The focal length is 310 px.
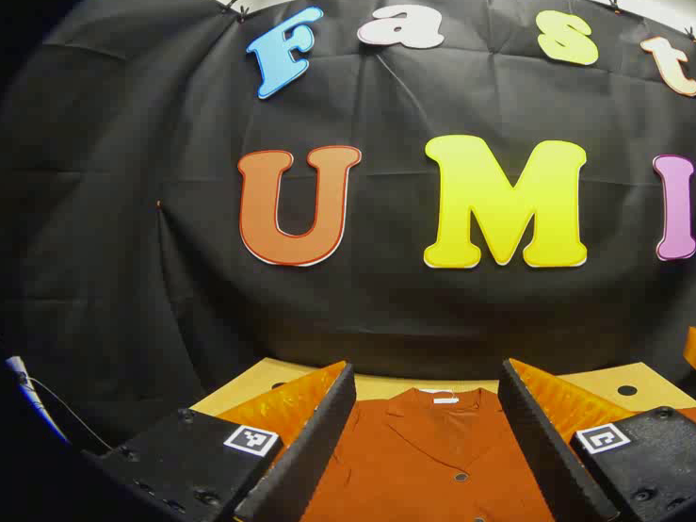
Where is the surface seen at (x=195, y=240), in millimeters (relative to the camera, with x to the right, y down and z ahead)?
(-422, -53, 747)

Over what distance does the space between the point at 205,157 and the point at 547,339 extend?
3.293ft

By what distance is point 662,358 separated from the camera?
40.3 cm

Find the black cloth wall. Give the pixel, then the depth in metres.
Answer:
(415, 301), 0.607 metres

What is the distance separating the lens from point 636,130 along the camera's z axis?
0.388 metres

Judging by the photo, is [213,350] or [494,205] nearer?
[494,205]

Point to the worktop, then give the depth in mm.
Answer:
(632, 379), 421 mm

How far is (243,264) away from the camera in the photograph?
730 mm

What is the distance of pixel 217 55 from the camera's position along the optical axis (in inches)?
27.50

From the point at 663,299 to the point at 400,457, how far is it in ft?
2.285

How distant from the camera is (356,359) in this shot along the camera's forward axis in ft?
2.333

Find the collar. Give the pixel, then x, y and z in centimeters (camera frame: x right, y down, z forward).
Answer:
(424, 402), at (14.6, 35.9, 58.5)

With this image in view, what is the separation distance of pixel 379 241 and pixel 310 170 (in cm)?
24.8

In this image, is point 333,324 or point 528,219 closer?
point 528,219

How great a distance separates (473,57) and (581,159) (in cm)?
38.0

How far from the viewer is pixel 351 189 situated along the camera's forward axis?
62.4cm

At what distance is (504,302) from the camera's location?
53.9 centimetres

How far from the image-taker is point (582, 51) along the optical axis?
0.410 meters

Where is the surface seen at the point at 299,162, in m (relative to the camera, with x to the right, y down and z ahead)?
(-0.122, -0.254, 0.666)
